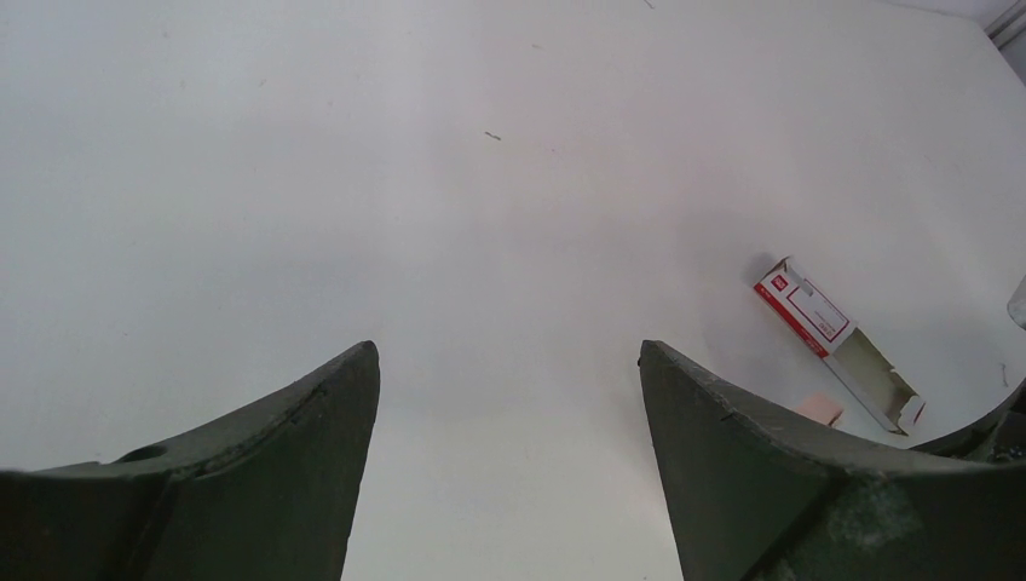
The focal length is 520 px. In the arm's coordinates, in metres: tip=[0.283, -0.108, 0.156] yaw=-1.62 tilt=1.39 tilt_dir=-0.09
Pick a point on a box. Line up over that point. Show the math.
Box: pixel (836, 333)
Where the gripper would land: (443, 458)
Gap right in the image: about 0.265 m
Gap up in the image: about 0.092 m
Image right, in the arm's axes = (cos(yaw), sin(yaw)) = (cos(-1.62), sin(-1.62)) = (-0.049, -0.999)
Image up, in the arm's axes = (-sin(yaw), cos(yaw)) = (0.999, -0.049)
Move = gap right * image right + gap up * image up = 0.265 * (-0.049, -0.999) + 0.092 * (0.999, -0.049) = (0.079, -0.269) m
Goal = tip + move = (0.283, -0.108) + (0.079, -0.269) = (0.362, -0.377) m
Distance to move = sqrt(0.079^2 + (-0.269)^2) = 0.280 m
Lined up before moving (within 0.02 m)? 0.280 >= 0.02, so no
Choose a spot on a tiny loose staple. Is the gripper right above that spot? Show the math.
Tiny loose staple: pixel (493, 136)
Where the gripper would land: (443, 458)
Gap right in the image: about 0.021 m
Gap up in the image: about 0.228 m
Image right, in the arm's axes = (cos(yaw), sin(yaw)) = (cos(-1.62), sin(-1.62)) = (-0.049, -0.999)
Image up, in the arm's axes = (-sin(yaw), cos(yaw)) = (0.999, -0.049)
Move = gap right * image right + gap up * image up = 0.021 * (-0.049, -0.999) + 0.228 * (0.999, -0.049) = (0.227, -0.032) m
Goal = tip + move = (0.283, -0.108) + (0.227, -0.032) = (0.510, -0.140) m
Distance to move = sqrt(0.227^2 + (-0.032)^2) = 0.229 m
Lined up (within 0.02 m)? 0.229 >= 0.02, so no
